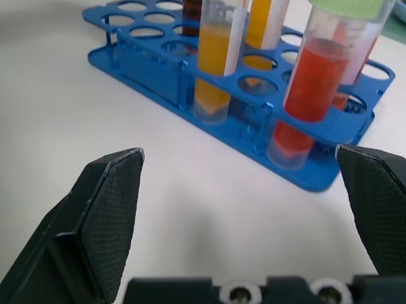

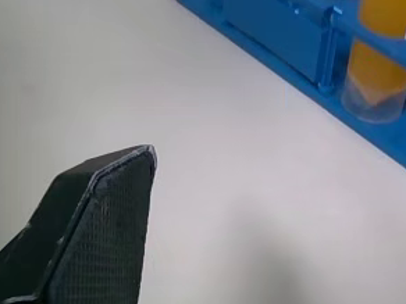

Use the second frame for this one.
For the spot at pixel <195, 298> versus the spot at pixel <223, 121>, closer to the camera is the spot at pixel <195, 298>.
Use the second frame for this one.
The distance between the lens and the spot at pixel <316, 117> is 0.235 metres.
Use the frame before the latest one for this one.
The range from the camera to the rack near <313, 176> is 0.209 metres.
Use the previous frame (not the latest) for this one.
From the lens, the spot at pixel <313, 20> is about 0.153 metres away.
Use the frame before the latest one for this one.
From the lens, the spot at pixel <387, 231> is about 0.073 metres away.
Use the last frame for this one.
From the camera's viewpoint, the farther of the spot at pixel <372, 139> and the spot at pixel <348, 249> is the spot at pixel <372, 139>.
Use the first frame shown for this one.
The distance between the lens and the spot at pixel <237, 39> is 0.199 metres.
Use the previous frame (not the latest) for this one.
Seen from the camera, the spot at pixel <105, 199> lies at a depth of 0.073 metres.
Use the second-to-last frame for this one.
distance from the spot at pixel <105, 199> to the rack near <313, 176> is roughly 0.166 metres
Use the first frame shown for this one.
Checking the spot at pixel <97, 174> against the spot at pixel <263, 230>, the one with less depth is the spot at pixel <97, 174>.
